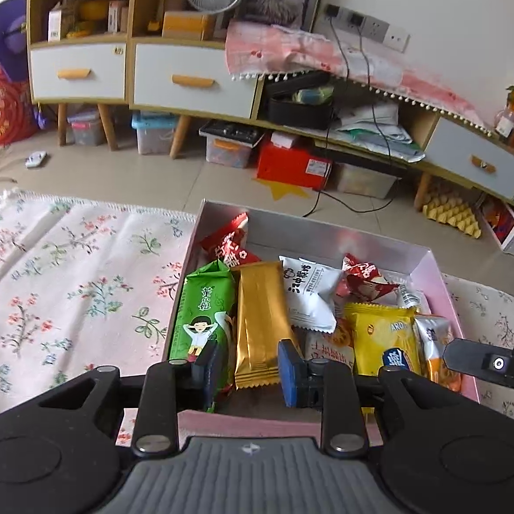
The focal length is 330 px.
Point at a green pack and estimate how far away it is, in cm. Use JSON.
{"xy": [204, 316], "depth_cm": 20.7}
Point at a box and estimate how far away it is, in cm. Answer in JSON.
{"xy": [292, 165], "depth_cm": 97.0}
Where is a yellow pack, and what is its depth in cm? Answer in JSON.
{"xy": [383, 332], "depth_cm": 22.7}
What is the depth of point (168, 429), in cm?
6.5
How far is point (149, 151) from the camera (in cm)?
101.5
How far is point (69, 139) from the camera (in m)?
0.995
